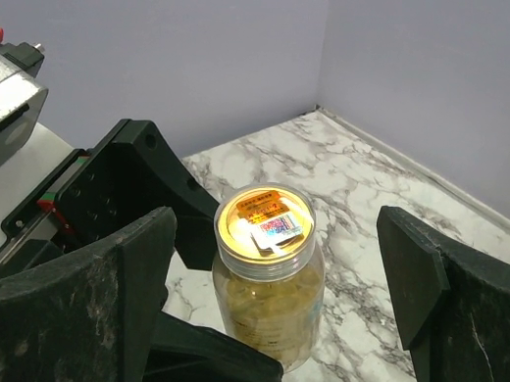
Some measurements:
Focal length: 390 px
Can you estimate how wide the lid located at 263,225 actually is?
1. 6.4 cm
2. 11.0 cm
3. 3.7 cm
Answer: 3.
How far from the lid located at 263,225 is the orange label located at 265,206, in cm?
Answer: 0.9 cm
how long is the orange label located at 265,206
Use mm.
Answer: 17 mm
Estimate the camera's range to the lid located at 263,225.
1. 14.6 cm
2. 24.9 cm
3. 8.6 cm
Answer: 1.
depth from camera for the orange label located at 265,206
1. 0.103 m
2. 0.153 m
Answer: 2.
